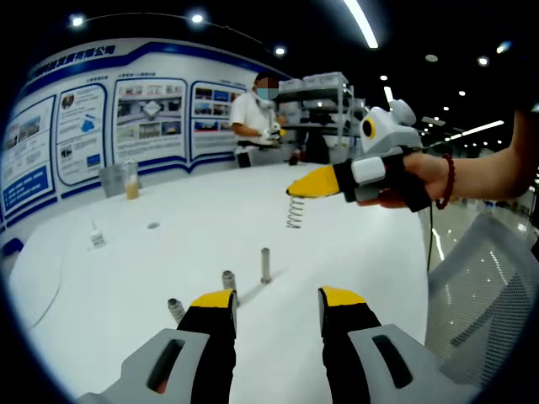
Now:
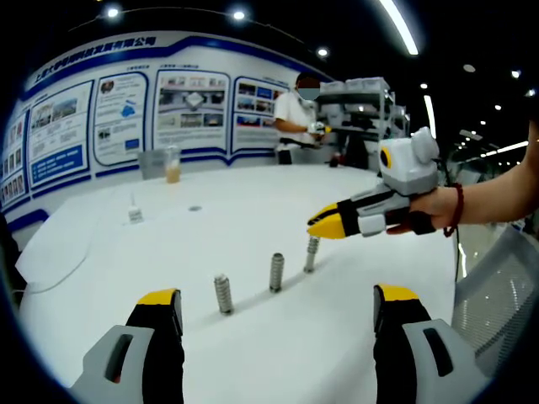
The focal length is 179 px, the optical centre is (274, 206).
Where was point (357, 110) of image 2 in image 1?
[316, 106]
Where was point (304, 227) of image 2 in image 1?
[262, 234]
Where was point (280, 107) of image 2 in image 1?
[237, 109]
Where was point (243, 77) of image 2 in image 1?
[200, 82]
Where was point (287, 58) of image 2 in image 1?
[244, 59]
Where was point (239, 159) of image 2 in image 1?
[199, 166]
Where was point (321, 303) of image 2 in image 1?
[282, 314]
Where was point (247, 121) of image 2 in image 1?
[205, 126]
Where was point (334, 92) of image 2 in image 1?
[292, 90]
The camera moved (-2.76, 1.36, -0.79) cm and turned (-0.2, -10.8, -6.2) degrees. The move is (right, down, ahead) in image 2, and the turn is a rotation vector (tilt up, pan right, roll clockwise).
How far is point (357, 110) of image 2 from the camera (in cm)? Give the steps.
In image 1: (316, 106)
Lens distortion: too large to triangulate
Depth by eye ≈ 315.2 cm
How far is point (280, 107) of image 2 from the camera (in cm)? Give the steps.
In image 1: (237, 109)
Lens distortion: too large to triangulate
Depth by eye ≈ 137.0 cm
